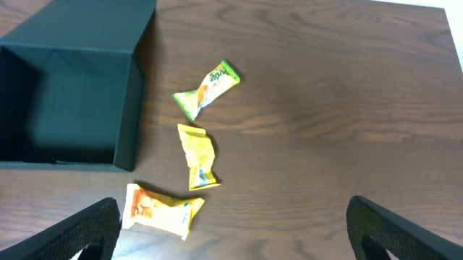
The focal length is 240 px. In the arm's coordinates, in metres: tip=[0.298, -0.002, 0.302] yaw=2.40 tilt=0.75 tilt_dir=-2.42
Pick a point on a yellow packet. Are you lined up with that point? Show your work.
Yellow packet: pixel (197, 144)
Spot straight below the gripper: (212, 208)
Error right in the picture ≈ -0.028 m
Error up in the picture ≈ 0.100 m
Picture right, in the arm's axes = (cos(yaw), sin(yaw)) = (cos(2.40), sin(2.40)) = (-0.737, 0.675)
Picture up, in the arm's axes = (-sin(yaw), cos(yaw)) = (-0.675, -0.737)
Move = error right × picture right + error up × picture up = -0.028 × (-0.737, 0.675) + 0.100 × (-0.675, -0.737) = (-0.047, -0.093) m
New position = tip + move = (0.298, -0.002) + (-0.047, -0.093) = (0.251, -0.095) m
Length of the move = √((-0.047)² + (-0.093)²) = 0.104 m
Lined up (within 0.02 m)? 0.104 ≥ 0.02, so no
